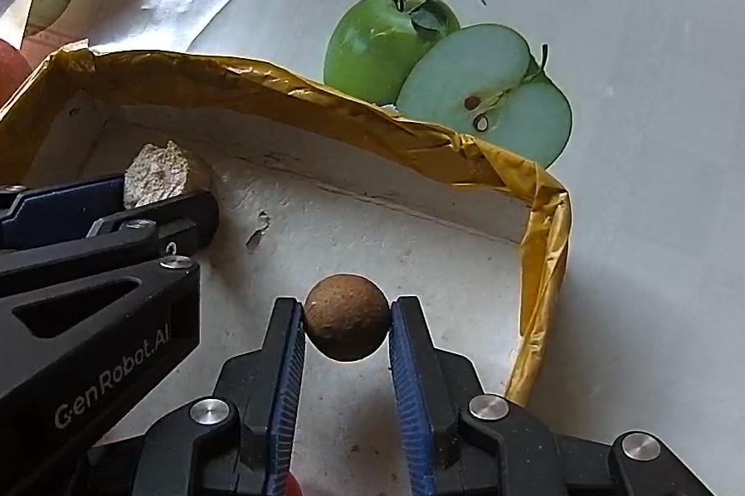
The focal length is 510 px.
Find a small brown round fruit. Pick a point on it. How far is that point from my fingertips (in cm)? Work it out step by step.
Where the fingertips would meet: pixel (345, 322), depth ≈ 12.9 cm
Small brown round fruit: pixel (344, 308), depth ≈ 11.2 cm
Ahead = object depth - fingertip depth = 11.2 - 12.9 = -1.7 cm
Right of the fingertips ≈ 0.0 cm
Down from the fingertips ≈ -0.8 cm
Distance = √(ahead² + right² + down²) = √((-1.7)² + 0.0² + (-0.8)²) = 1.9 cm
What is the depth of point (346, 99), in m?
0.13
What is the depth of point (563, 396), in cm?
12.1
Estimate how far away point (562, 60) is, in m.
0.15
